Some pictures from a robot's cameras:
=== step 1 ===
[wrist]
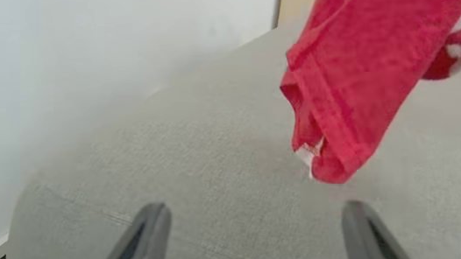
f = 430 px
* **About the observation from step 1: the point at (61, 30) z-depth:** 717 mm.
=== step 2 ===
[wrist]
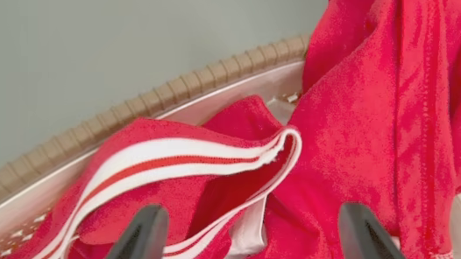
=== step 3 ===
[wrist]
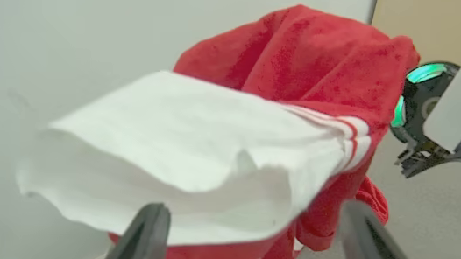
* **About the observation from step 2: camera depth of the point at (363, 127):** 171 mm.
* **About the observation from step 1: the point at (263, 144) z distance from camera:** 470 mm.
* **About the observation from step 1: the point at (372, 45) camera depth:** 263 mm.
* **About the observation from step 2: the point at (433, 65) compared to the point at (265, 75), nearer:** The point at (433, 65).
